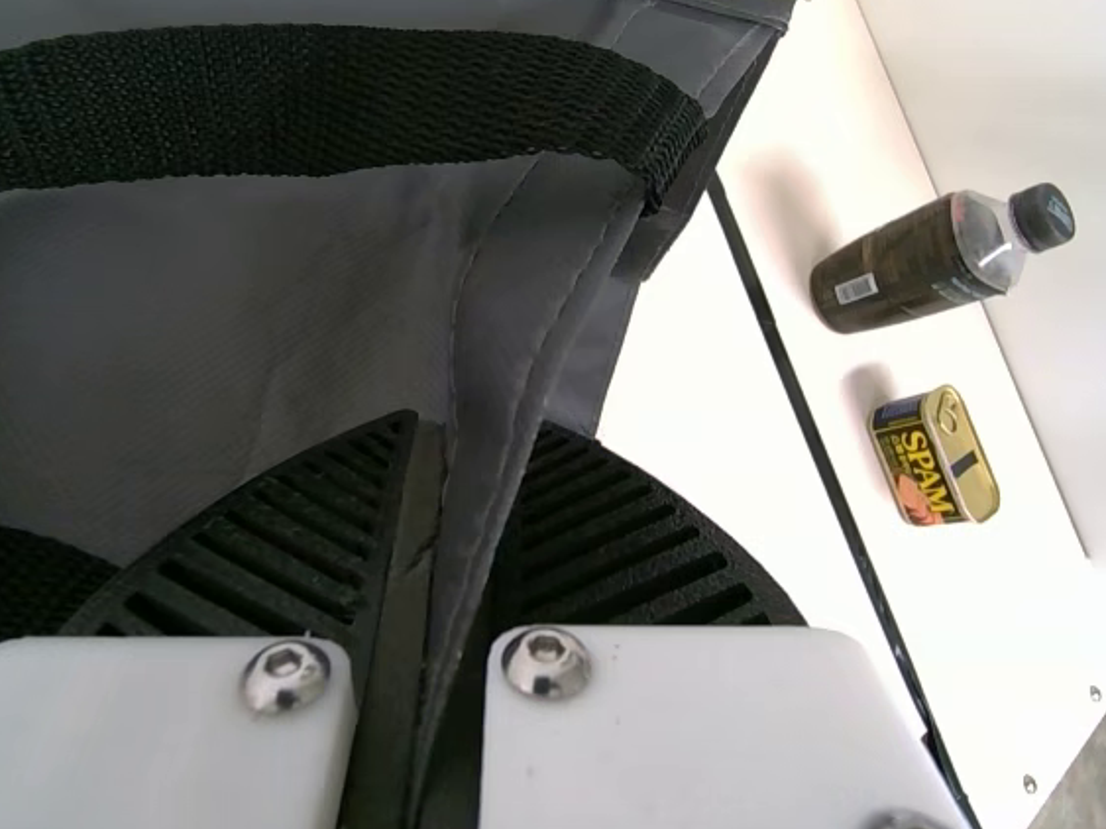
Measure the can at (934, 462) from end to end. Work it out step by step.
Physical span ≈ 9.6 cm
Edge pixels: (909, 397), (958, 522)
Span in the image = √((958 − 909)² + (522 − 397)²) = 134 px
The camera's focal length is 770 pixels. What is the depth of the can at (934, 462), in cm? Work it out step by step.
Depth = focal length × physical span / span in the image = 770 × 9.6 / 134 = 55.2 cm
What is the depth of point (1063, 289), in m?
0.679
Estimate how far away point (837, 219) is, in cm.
63.2
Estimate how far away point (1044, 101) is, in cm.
65.0
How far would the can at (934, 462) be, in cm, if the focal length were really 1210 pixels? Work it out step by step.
Depth = focal length × physical span / span in the image = 1210 × 9.6 / 134 = 86.7 cm
